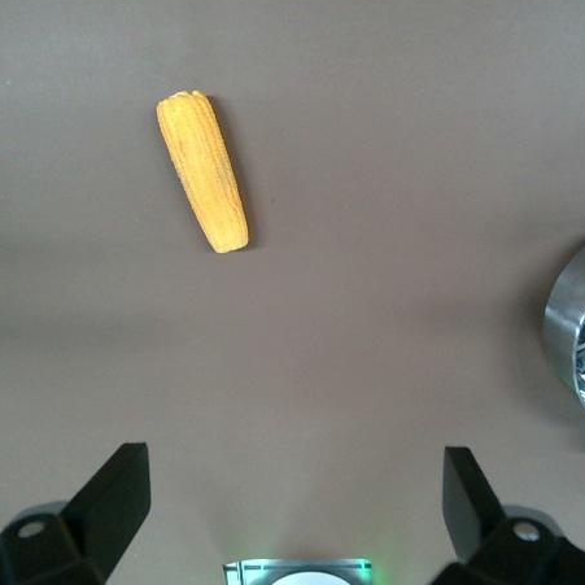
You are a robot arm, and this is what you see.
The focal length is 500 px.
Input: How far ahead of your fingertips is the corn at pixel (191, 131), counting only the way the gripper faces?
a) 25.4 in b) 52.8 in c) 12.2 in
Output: c) 12.2 in
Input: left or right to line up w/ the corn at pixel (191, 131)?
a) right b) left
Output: b) left
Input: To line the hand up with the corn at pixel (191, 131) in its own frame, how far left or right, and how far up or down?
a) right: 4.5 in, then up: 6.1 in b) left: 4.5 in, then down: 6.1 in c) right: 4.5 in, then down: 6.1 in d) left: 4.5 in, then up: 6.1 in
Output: d) left: 4.5 in, then up: 6.1 in
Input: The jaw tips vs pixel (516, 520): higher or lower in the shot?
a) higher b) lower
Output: a) higher
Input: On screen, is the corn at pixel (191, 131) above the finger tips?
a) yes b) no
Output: a) yes
